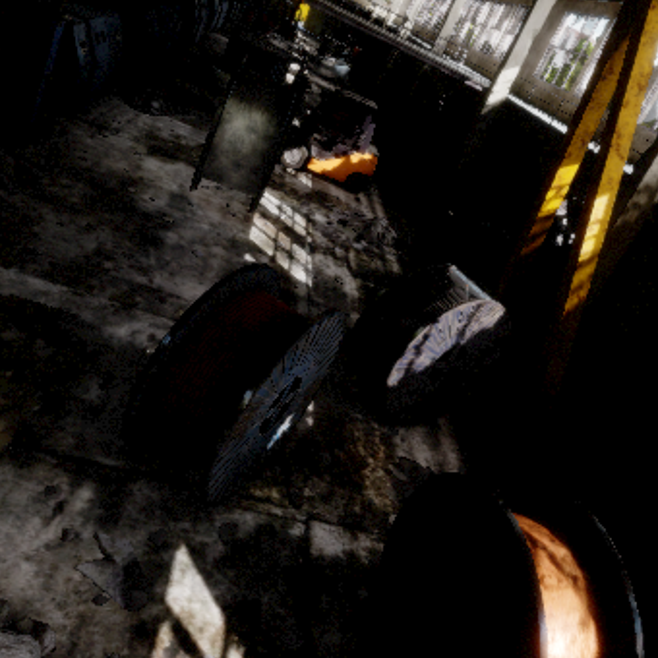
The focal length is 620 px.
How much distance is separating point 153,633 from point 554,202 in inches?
329

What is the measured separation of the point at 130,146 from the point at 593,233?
9448mm

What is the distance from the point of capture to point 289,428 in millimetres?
6901

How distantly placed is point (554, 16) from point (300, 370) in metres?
21.9

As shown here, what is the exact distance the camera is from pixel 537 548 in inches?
175

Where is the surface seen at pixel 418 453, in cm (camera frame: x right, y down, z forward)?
(122, 155, 813)

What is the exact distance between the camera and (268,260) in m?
11.2

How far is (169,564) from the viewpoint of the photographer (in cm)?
561

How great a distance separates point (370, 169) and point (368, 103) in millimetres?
1745

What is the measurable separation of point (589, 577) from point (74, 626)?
366cm

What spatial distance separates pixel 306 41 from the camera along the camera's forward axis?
46967mm

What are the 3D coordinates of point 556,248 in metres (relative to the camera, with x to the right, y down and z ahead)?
(6.53, -2.33, 16.71)

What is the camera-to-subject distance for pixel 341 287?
37.5ft

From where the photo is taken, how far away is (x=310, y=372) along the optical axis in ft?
20.9

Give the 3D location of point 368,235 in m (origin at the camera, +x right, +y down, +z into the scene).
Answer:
(0.98, -2.20, 13.90)

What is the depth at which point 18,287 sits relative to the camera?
788cm

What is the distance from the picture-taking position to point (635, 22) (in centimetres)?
774

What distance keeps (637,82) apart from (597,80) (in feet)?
3.18
